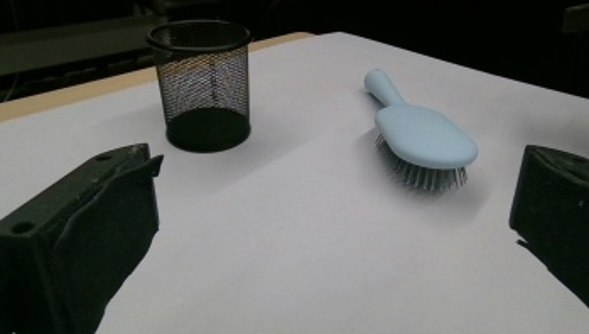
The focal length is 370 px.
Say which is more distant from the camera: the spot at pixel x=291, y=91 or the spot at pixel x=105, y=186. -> The spot at pixel x=291, y=91
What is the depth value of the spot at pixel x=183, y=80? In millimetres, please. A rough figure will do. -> 303 millimeters
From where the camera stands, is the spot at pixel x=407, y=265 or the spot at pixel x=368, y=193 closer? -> The spot at pixel x=407, y=265
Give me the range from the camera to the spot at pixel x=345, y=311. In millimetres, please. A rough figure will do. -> 214 millimeters
